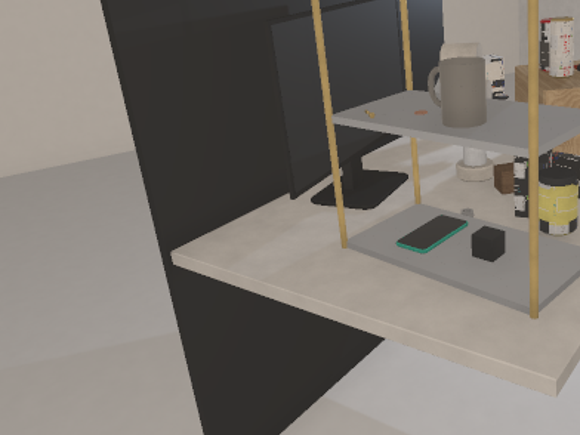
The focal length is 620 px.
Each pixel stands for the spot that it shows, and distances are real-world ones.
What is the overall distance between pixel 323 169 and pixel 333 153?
0.186 meters

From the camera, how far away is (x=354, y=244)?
1.172 m

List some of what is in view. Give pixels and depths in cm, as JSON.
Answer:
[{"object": "cube", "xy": [489, 243], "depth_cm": 101.4}, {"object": "mug", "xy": [460, 90], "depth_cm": 89.6}, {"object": "can", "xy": [561, 46], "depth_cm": 129.0}]

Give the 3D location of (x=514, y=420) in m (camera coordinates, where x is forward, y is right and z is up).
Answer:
(1.528, 0.569, -0.517)

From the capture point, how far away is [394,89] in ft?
5.079

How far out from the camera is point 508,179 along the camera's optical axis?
1.299 meters

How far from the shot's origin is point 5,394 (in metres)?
2.042

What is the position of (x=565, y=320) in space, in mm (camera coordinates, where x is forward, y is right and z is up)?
(862, 403, -152)

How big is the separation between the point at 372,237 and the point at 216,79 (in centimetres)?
46.3

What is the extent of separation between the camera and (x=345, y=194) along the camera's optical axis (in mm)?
1424

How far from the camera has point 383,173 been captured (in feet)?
4.971

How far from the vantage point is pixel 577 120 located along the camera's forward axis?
875mm

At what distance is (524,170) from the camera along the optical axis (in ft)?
3.775
